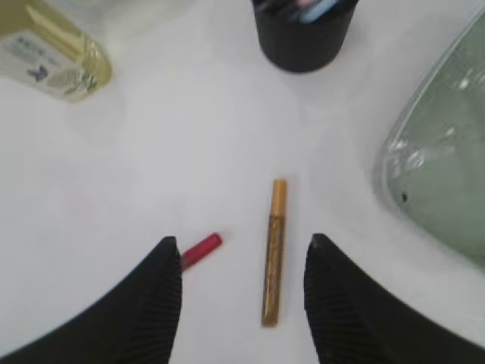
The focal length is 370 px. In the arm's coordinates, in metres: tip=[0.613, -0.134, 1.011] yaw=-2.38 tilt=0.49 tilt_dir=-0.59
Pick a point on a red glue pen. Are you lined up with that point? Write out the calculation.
Red glue pen: at (201, 251)
Going straight down, the gripper lands at: (264, 207)
Gap right in the picture ≈ -0.056 m
Gap up in the picture ≈ -0.038 m
Picture right, in the arm's axes = (cos(yaw), sin(yaw)) = (cos(-2.38), sin(-2.38)) = (-0.724, -0.690)
Picture up, in the arm's axes = (-sin(yaw), cos(yaw)) = (0.690, -0.724)
Move = gap right × picture right + gap up × picture up = -0.056 × (-0.724, -0.690) + (-0.038) × (0.690, -0.724) = (0.014, 0.066) m
New position = tip + move = (0.613, -0.134) + (0.014, 0.066) = (0.627, -0.068) m
Distance to move = √(0.014² + 0.066²) = 0.067 m
Lined up (within 0.02 m)? 0.067 ≥ 0.02, so no
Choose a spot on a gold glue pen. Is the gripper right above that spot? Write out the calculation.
Gold glue pen: at (273, 252)
Going straight down, the gripper lands at: (264, 207)
Gap right in the picture ≈ 0.008 m
Gap up in the picture ≈ -0.038 m
Picture right, in the arm's axes = (cos(yaw), sin(yaw)) = (cos(-2.38), sin(-2.38)) = (-0.724, -0.690)
Picture up, in the arm's axes = (-sin(yaw), cos(yaw)) = (0.690, -0.724)
Move = gap right × picture right + gap up × picture up = 0.008 × (-0.724, -0.690) + (-0.038) × (0.690, -0.724) = (-0.032, 0.022) m
New position = tip + move = (0.613, -0.134) + (-0.032, 0.022) = (0.581, -0.112) m
Distance to move = √((-0.032)² + 0.022²) = 0.039 m
Lined up (within 0.02 m)? 0.039 ≥ 0.02, so no
